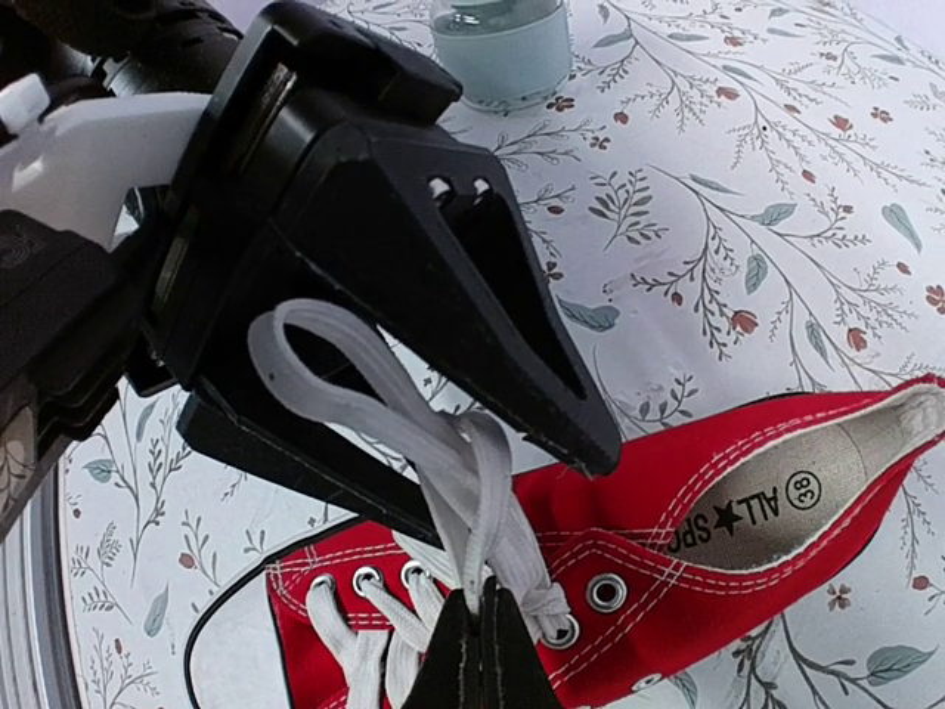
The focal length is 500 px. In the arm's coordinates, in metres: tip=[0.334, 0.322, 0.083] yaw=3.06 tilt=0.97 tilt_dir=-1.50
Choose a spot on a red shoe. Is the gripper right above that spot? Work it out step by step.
Red shoe: pixel (736, 510)
Spot straight below the gripper: (528, 607)
Offset right in the image ≈ 0.070 m
Offset up in the image ≈ 0.023 m
Image right, in the arm's axes = (cos(yaw), sin(yaw)) = (cos(3.06), sin(3.06)) = (-0.997, 0.082)
Image up, in the arm's axes = (-sin(yaw), cos(yaw)) = (-0.082, -0.997)
Move = offset right × image right + offset up × image up = 0.070 × (-0.997, 0.082) + 0.023 × (-0.082, -0.997) = (-0.072, -0.017) m
Goal = tip + move = (0.334, 0.322) + (-0.072, -0.017) = (0.262, 0.305) m
Length of the move = √((-0.072)² + (-0.017)²) = 0.074 m
Lined up (within 0.02 m)? 0.074 ≥ 0.02, so no
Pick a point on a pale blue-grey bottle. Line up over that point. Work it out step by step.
Pale blue-grey bottle: pixel (507, 48)
Spot straight below the gripper: (528, 607)
Offset right in the image ≈ 0.016 m, after correcting for the viewing angle (in raw pixels, the point is left of the landing spot)
Offset up in the image ≈ 0.258 m
Image right, in the arm's axes = (cos(yaw), sin(yaw)) = (cos(3.06), sin(3.06)) = (-0.997, 0.082)
Image up, in the arm's axes = (-sin(yaw), cos(yaw)) = (-0.082, -0.997)
Move = offset right × image right + offset up × image up = 0.016 × (-0.997, 0.082) + 0.258 × (-0.082, -0.997) = (-0.037, -0.256) m
Goal = tip + move = (0.334, 0.322) + (-0.037, -0.256) = (0.297, 0.066) m
Length of the move = √((-0.037)² + (-0.256)²) = 0.259 m
Lined up before the move (within 0.02 m)? 0.259 ≥ 0.02, so no
